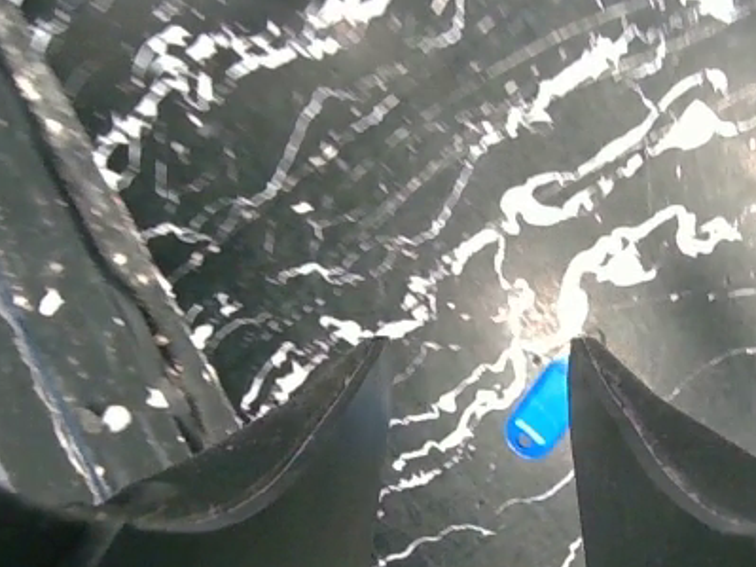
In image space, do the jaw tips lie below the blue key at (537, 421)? No.
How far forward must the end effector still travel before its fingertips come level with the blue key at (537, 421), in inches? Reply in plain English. The approach-axis offset between the TCP and the blue key at (537, 421) is 3 inches.
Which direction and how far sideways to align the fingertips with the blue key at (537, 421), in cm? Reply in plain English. Relative to the jaws, the side-to-side position of the blue key at (537, 421) is 2 centimeters right.
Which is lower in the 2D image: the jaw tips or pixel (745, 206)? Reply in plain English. The jaw tips are lower in the 2D image.
